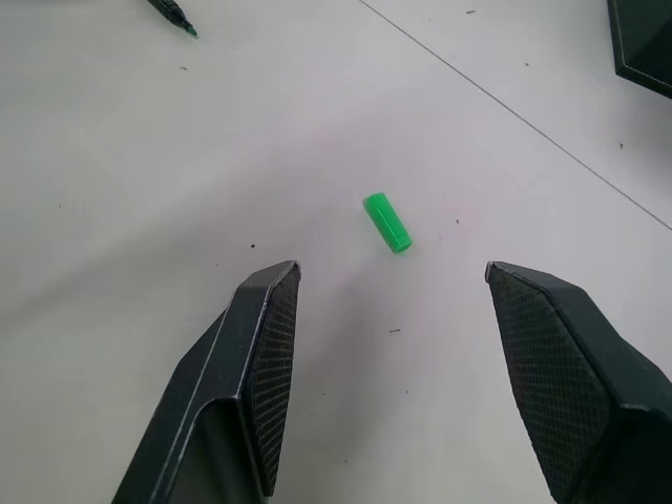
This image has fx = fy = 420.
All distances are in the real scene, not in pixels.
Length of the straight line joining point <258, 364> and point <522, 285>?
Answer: I'd say 54mm.
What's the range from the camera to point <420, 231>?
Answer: 197mm.
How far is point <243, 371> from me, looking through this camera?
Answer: It's 61mm away.
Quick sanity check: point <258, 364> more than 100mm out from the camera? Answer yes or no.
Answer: No.
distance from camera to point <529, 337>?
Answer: It's 79mm away.
